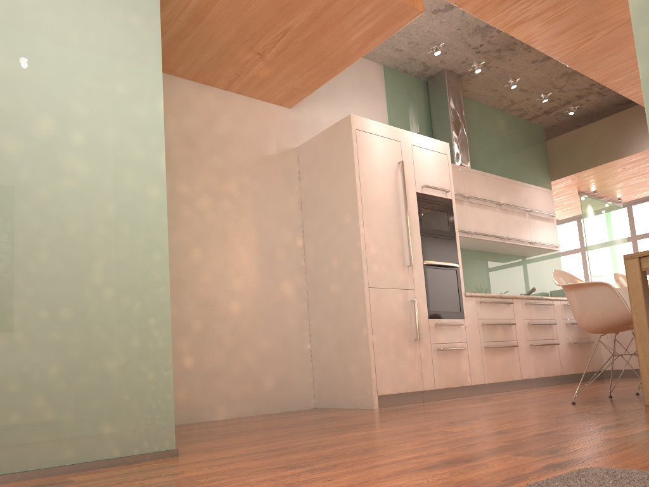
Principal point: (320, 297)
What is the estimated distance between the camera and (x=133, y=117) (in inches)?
92.8

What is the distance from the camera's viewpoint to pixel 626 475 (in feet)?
4.06

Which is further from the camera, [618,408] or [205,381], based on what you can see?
[205,381]

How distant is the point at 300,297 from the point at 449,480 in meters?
3.37

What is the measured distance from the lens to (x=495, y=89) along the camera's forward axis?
649 centimetres

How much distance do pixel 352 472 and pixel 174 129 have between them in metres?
3.37

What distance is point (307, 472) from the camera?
1685 millimetres

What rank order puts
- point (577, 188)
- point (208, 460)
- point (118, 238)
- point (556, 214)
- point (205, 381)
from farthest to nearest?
point (556, 214)
point (577, 188)
point (205, 381)
point (118, 238)
point (208, 460)

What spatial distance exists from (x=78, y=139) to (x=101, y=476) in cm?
128

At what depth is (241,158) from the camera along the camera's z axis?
4.56 meters

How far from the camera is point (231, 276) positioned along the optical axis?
4340 mm

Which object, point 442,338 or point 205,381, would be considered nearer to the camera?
point 205,381

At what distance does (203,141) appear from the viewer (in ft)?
14.3

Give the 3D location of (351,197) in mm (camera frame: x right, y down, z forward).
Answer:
(241, -779, 4346)

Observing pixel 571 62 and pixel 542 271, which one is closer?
pixel 571 62

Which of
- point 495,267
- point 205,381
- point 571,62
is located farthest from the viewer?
point 495,267

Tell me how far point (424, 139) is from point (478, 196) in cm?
121

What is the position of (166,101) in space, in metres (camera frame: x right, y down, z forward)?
(-1.16, -1.48, 4.22)

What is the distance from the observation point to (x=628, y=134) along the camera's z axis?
22.2 feet

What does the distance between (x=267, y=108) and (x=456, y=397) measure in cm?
293

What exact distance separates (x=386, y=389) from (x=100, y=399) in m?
2.47

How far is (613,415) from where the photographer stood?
8.54ft

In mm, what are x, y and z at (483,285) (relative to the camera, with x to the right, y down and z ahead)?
(1828, -144, 6281)
